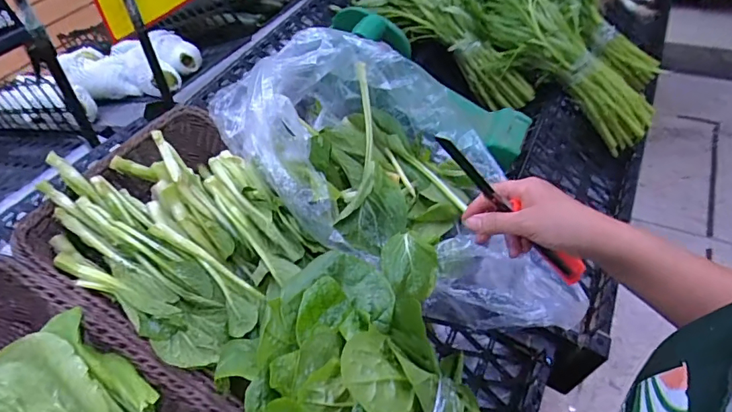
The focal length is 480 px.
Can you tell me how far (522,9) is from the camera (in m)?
0.85

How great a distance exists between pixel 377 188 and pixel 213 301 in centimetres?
24.4

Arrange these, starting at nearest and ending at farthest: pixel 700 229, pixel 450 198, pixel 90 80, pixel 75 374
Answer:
pixel 75 374
pixel 450 198
pixel 90 80
pixel 700 229

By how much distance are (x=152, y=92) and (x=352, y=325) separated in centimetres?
75.7

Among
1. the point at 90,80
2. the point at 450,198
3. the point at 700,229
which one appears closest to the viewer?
the point at 450,198

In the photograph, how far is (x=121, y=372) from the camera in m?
0.49

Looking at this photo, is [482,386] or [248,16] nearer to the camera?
[482,386]

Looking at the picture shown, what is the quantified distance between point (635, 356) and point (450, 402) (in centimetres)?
137.4

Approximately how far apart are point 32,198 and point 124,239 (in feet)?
0.49

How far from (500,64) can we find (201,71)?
58.0cm

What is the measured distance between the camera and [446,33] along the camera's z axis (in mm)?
871

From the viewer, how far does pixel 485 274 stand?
1.986 ft

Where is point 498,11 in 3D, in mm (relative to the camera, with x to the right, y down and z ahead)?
(239, -352, 873)

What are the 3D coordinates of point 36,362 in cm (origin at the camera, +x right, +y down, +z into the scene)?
(-30.7, 14.5, 45.0)

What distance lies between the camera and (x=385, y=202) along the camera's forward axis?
613mm

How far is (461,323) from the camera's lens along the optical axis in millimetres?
590

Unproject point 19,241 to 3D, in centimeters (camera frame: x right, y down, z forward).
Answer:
(-37.7, 3.8, 52.7)

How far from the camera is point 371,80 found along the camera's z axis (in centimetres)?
65.7

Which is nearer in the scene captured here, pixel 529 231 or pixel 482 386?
pixel 529 231

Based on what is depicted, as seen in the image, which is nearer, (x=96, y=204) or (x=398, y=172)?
(x=96, y=204)

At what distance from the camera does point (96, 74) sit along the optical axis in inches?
42.94

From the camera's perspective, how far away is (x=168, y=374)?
50.1 centimetres

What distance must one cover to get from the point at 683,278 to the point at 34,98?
1.02 meters
